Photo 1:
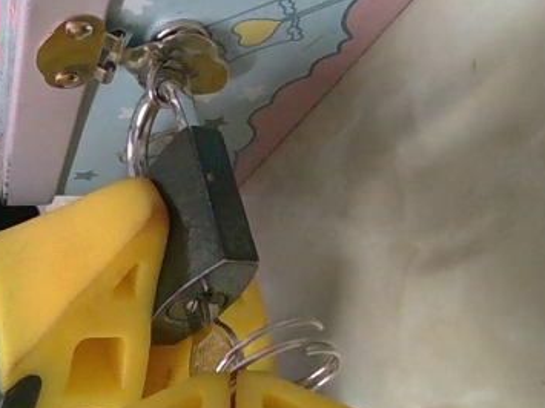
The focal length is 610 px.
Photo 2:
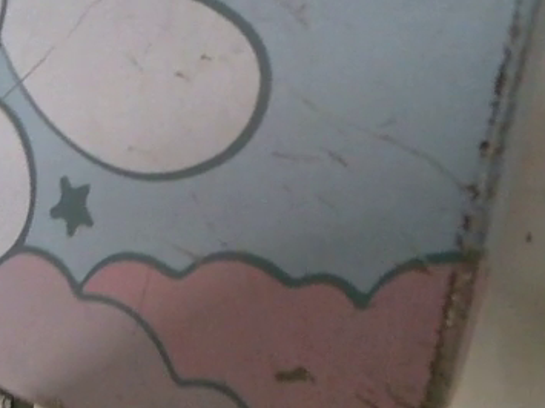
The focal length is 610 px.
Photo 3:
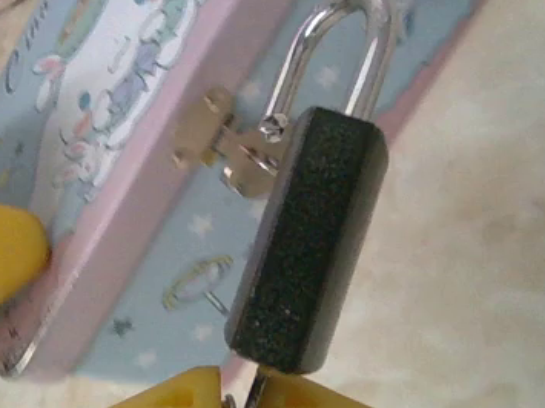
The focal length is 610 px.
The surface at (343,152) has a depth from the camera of 7.0 cm.
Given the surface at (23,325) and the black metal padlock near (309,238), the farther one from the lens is the surface at (23,325).
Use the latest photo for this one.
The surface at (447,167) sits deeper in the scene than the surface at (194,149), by 2.5 cm.
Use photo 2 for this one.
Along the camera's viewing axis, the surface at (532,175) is 11.2 cm out.
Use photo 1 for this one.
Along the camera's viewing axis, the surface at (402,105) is 12.7 cm out.
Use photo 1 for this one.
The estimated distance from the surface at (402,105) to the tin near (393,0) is 2.1 cm.
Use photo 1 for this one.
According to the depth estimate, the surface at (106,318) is 9.7 cm from the camera.
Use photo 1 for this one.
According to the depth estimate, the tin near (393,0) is 12.2 cm from the camera.
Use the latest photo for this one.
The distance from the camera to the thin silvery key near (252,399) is 8.2 cm.
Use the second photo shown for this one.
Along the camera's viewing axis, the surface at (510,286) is 11.4 cm out.
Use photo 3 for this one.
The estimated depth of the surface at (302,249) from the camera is 6.9 cm.
